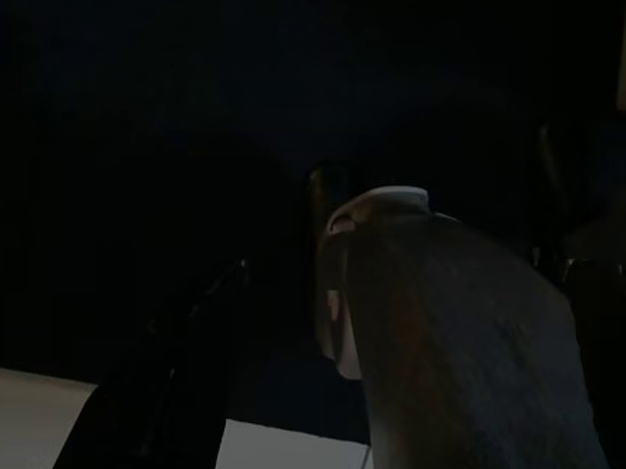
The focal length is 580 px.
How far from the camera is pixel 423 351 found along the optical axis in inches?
5.57

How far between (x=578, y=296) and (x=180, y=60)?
1.713 feet

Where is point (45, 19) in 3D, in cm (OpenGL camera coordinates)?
(-23.8, 19.3, -54.3)

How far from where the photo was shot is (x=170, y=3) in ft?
1.794

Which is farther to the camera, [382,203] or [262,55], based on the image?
[262,55]

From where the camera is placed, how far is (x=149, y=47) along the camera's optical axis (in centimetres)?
55.5

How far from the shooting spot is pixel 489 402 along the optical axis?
12.1 centimetres

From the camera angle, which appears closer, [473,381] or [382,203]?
[473,381]

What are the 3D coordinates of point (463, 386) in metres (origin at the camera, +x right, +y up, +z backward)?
(0.033, -0.034, -0.127)

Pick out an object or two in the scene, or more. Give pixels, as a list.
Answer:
- white cap (343, 336)

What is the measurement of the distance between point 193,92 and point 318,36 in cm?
13.0

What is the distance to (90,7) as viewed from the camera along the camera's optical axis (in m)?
0.543

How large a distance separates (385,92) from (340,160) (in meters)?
0.081

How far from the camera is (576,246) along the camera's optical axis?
1.534 feet

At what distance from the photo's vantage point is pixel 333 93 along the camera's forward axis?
572mm

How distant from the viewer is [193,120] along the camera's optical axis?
0.574 metres

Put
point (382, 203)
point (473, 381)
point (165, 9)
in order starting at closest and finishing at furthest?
point (473, 381) → point (382, 203) → point (165, 9)

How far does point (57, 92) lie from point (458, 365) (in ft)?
1.733
